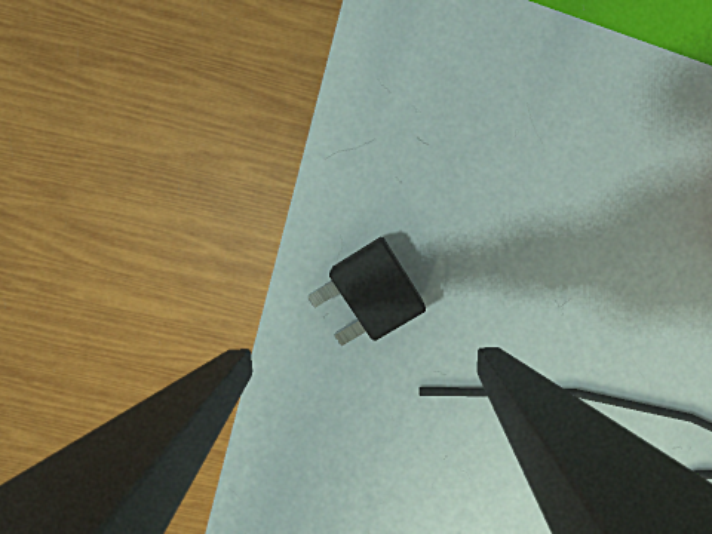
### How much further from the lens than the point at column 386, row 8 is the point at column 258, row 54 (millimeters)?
693

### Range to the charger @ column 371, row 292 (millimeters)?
166

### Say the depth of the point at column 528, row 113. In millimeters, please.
163

